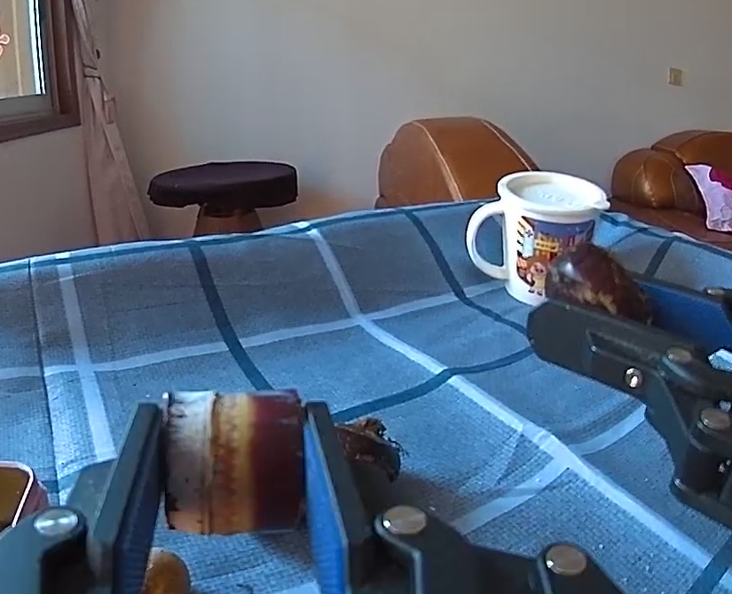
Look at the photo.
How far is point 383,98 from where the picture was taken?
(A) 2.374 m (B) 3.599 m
(A) 2.374 m
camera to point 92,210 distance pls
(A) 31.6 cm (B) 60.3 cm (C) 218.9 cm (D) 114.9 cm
(C) 218.9 cm
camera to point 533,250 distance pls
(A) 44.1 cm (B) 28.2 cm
(A) 44.1 cm
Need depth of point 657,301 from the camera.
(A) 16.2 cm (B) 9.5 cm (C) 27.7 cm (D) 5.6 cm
(A) 16.2 cm
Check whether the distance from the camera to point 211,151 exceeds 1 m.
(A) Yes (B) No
(A) Yes
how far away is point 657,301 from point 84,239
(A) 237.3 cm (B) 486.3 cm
(A) 237.3 cm
